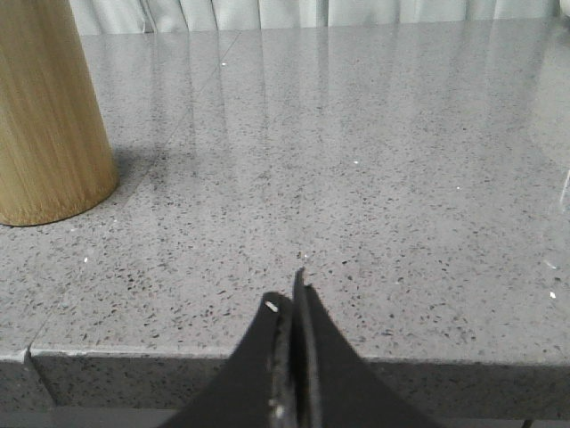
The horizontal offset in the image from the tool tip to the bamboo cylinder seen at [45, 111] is 129 mm to the left.
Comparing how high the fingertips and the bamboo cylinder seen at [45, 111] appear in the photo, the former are lower.
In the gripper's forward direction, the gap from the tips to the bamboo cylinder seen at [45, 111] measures 138 mm.
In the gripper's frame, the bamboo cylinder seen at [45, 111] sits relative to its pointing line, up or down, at 35 mm up.
